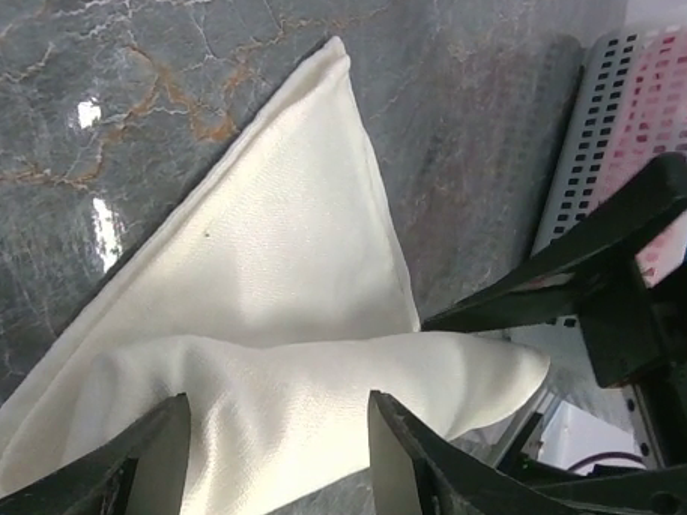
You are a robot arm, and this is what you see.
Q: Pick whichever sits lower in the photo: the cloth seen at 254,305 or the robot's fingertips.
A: the robot's fingertips
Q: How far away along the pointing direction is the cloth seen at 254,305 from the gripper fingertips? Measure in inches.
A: 2.1
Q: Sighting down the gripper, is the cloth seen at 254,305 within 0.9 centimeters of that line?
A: nope
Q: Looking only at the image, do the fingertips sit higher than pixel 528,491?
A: yep
